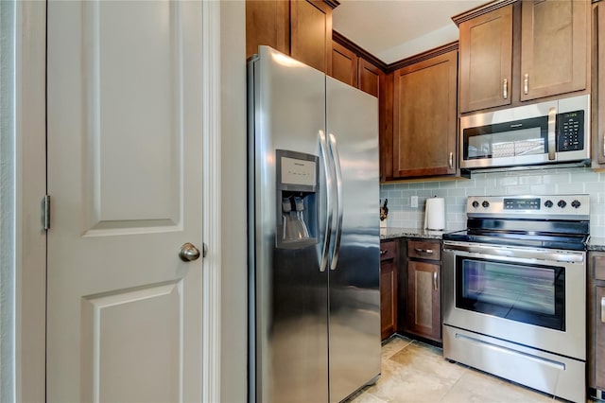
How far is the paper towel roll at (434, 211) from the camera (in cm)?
280.1
